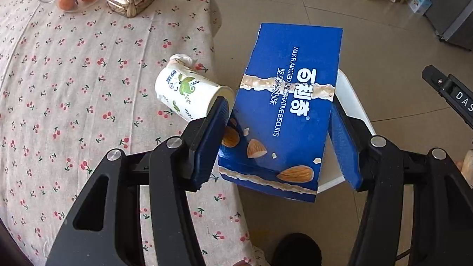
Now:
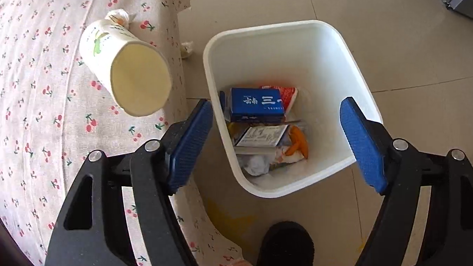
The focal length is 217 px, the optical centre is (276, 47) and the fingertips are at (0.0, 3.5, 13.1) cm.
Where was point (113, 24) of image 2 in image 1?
[185, 68]
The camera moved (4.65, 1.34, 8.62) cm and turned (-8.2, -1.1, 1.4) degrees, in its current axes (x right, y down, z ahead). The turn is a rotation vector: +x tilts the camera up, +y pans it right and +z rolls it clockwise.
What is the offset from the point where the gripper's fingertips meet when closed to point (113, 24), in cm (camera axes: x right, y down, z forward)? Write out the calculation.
Match in image 1: (185, 68)
Lens distortion: too large to triangulate
Depth by eye ≈ 15.1 cm
Right of the camera ≈ -14.4 cm
Down from the camera ≈ -2.0 cm
From the fingertips = (right, down, depth) - fingertips = (-14.4, -2.0, 15.1) - (0.0, 3.5, 13.1) = (-14.4, -5.5, 2.0) cm
Between the fingers? no
